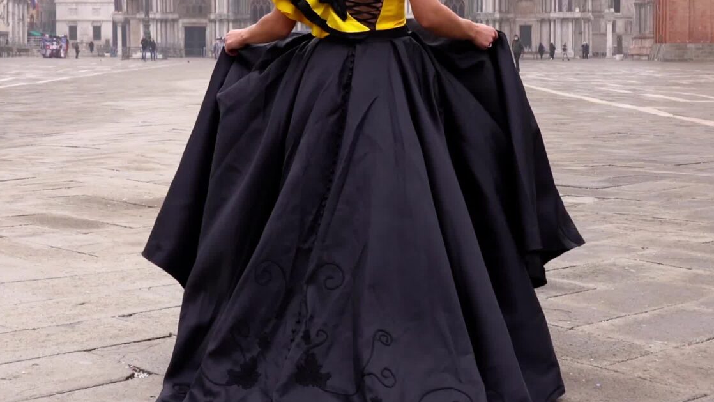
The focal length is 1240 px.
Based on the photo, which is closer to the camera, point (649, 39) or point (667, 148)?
point (667, 148)

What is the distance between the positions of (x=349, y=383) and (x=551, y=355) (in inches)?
24.3

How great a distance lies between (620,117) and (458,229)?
37.3ft

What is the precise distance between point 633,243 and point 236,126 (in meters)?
2.73

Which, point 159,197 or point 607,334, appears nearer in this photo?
point 607,334

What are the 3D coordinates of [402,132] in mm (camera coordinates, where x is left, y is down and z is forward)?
(-106, -162, 2932)

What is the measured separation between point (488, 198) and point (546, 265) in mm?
1908

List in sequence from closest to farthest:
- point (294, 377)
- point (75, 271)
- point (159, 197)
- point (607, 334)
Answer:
point (294, 377), point (607, 334), point (75, 271), point (159, 197)

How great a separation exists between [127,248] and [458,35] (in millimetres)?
2490

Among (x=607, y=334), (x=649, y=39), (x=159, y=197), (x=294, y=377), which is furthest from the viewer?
(x=649, y=39)

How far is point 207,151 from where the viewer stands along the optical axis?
320cm

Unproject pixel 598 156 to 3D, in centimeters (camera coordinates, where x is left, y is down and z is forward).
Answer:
(-180, -34, 927)

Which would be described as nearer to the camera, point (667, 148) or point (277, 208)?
point (277, 208)

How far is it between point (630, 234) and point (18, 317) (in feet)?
9.36

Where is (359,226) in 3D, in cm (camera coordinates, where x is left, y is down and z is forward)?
(-1, 6, 286)

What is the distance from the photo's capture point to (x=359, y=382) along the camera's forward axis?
275 cm

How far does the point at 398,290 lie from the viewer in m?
2.80

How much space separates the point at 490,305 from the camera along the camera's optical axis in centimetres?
289

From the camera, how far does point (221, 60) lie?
10.8 ft

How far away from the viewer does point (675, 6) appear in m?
44.0

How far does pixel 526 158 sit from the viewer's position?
315cm

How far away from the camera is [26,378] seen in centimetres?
328

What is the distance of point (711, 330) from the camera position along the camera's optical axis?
3.84 metres
